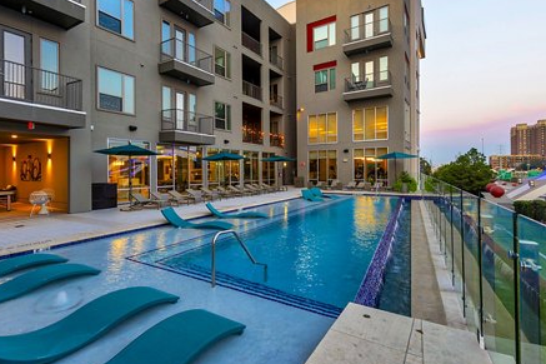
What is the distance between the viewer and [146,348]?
272cm

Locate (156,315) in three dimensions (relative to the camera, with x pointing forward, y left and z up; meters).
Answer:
(3.69, 1.38, -1.57)

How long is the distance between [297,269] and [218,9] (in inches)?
728

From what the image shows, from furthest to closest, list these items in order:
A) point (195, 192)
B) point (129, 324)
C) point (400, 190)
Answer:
point (400, 190) > point (195, 192) > point (129, 324)

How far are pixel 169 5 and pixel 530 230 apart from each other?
1680 centimetres

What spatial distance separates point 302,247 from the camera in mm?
7739

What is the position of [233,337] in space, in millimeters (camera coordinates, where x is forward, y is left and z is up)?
(3287, 425, -1583)

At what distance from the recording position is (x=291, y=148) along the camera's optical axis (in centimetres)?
2788

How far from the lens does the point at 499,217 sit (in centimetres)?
293

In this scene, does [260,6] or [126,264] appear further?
[260,6]

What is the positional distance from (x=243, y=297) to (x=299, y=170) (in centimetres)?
2153

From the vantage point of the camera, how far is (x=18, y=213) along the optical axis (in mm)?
10834

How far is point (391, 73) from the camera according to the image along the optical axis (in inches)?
873

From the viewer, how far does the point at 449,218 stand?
626cm

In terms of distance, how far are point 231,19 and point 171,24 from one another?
624cm

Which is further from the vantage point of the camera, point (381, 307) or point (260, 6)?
point (260, 6)

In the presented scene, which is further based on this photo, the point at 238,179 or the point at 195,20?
the point at 238,179

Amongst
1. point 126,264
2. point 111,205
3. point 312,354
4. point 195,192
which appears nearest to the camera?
point 312,354

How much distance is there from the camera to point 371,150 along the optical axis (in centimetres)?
2308

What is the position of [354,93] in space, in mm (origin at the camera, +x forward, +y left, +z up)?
(22542, -5533, 6212)

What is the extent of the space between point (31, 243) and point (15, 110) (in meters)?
4.48

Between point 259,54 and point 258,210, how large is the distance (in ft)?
49.5

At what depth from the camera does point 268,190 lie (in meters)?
20.4
